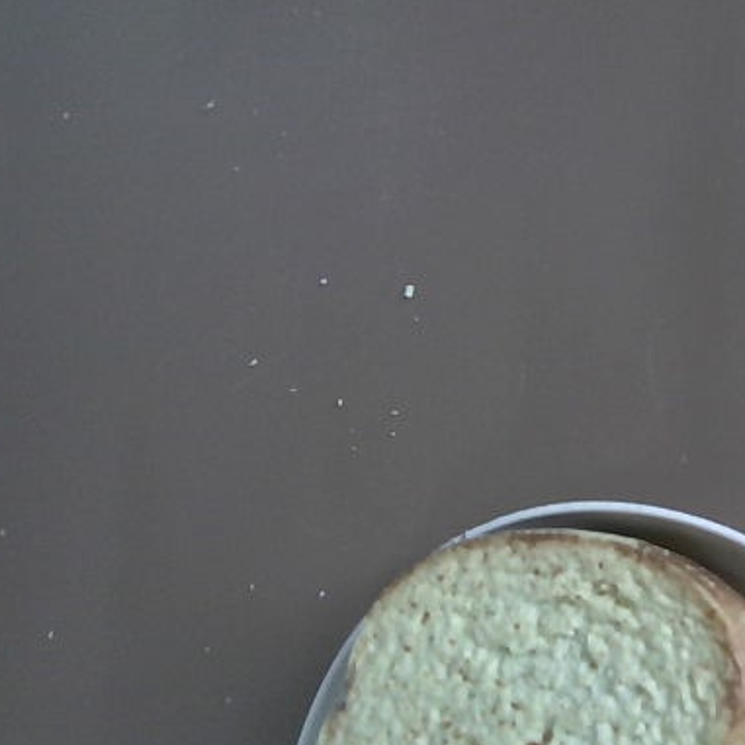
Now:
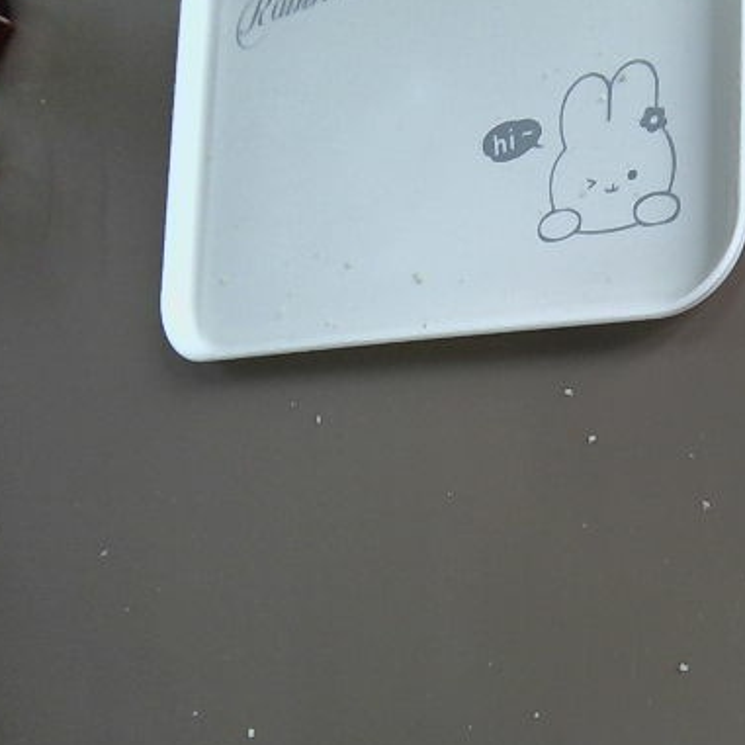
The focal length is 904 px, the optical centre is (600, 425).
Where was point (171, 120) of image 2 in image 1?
out of view
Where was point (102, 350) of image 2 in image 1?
out of view
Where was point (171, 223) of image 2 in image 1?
out of view
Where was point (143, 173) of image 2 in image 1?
out of view
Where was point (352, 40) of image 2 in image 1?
out of view
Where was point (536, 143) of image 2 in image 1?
out of view
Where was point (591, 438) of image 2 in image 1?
out of view
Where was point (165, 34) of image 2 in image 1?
out of view
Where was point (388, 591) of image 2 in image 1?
[656, 55]
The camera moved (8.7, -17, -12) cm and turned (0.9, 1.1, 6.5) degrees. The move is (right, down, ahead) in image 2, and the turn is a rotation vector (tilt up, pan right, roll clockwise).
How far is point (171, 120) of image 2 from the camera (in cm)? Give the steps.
Match in image 1: out of view, so can't triangulate
Estimated depth: about 48.3 cm
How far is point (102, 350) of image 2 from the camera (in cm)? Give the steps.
Match in image 1: out of view, so can't triangulate
Estimated depth: about 49.5 cm
